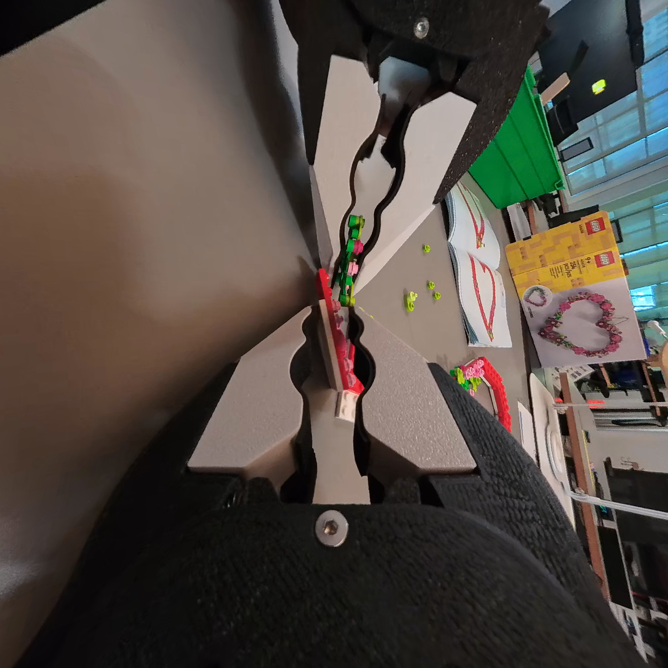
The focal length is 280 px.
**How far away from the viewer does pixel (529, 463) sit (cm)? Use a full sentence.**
In this image, the depth of pixel (529, 463) is roughly 6.5 cm.

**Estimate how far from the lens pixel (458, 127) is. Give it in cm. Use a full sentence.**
From the look of it, pixel (458, 127) is 12.2 cm from the camera.

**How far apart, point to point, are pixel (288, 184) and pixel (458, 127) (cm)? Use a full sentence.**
The segment joining pixel (288, 184) and pixel (458, 127) has a length of 9.3 cm.

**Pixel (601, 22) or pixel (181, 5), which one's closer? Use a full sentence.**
Out of pixel (181, 5) and pixel (601, 22), closest to the camera is pixel (181, 5).

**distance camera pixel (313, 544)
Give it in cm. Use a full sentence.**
From where the picture was taken, pixel (313, 544) is about 4.8 cm away.

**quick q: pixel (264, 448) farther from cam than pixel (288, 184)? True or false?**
False

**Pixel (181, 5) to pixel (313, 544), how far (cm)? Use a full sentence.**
Going straight from pixel (181, 5) to pixel (313, 544) covers 23.3 cm.

